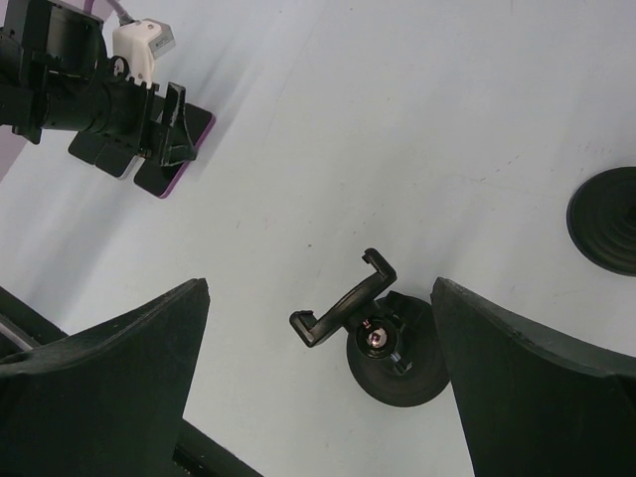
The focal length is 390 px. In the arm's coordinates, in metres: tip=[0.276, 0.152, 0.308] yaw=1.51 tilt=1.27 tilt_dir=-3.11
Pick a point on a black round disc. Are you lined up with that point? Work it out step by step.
Black round disc: pixel (601, 211)
Going straight down, the gripper lands at: (369, 327)
Offset right in the image ≈ 0.211 m
Offset up in the image ≈ 0.126 m
Image right, in the arm's axes = (cos(yaw), sin(yaw)) = (cos(1.51), sin(1.51)) = (0.061, 0.998)
Image up, in the arm's axes = (-sin(yaw), cos(yaw)) = (-0.998, 0.061)
Move = offset right × image right + offset up × image up = 0.211 × (0.061, 0.998) + 0.126 × (-0.998, 0.061) = (-0.113, 0.218) m
Goal = tip + move = (0.276, 0.152) + (-0.113, 0.218) = (0.163, 0.370) m
Length of the move = √((-0.113)² + 0.218²) = 0.246 m
Lined up (within 0.02 m)? 0.246 ≥ 0.02, so no
